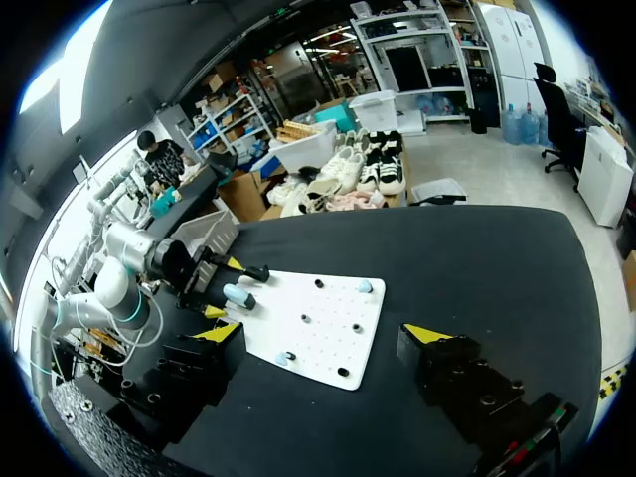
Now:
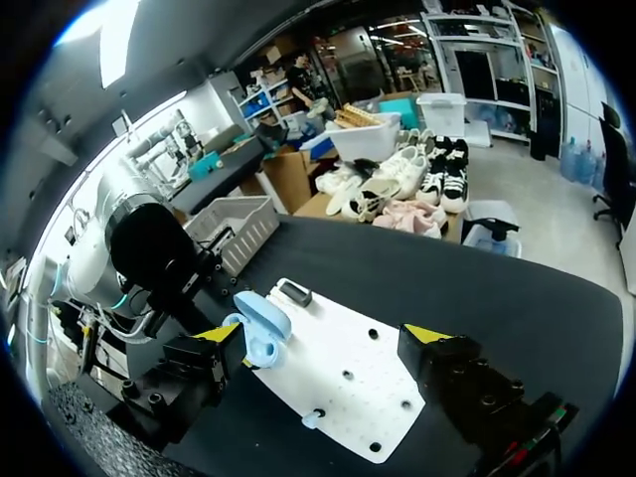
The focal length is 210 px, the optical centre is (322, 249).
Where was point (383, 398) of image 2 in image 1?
[338, 330]
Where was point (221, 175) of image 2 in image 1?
[181, 207]
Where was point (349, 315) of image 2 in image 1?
[300, 277]
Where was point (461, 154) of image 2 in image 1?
[394, 143]
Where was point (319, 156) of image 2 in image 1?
[269, 174]
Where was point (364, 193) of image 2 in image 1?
[309, 195]
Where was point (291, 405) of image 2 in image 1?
[264, 357]
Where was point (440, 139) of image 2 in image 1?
[373, 135]
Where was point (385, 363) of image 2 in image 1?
[333, 302]
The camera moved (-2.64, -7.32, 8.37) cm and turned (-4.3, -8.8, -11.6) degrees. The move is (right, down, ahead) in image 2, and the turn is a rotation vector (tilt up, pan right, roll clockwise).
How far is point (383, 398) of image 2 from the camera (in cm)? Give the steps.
Match in image 1: (338, 330)
Lens distortion: too large to triangulate
Depth ≈ 18.5 cm
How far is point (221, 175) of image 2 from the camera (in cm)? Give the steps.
Match in image 1: (181, 207)
Lens distortion: too large to triangulate
Depth ≈ 141.7 cm
